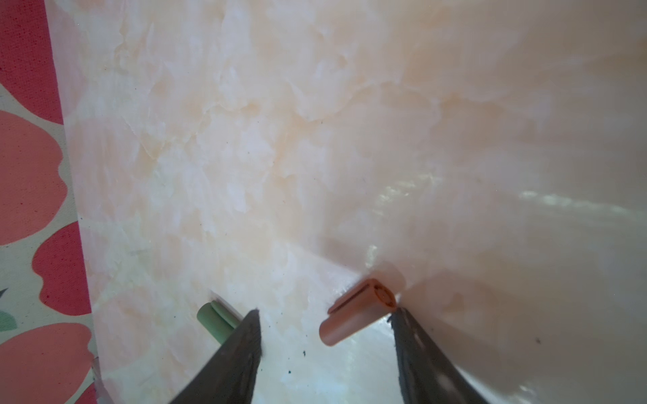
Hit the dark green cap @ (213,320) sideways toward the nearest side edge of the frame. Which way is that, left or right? left
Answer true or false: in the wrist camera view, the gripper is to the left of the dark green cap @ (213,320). false
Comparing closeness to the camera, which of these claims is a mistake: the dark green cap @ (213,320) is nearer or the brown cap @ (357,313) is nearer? the dark green cap is nearer
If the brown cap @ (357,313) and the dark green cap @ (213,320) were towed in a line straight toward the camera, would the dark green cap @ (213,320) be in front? no
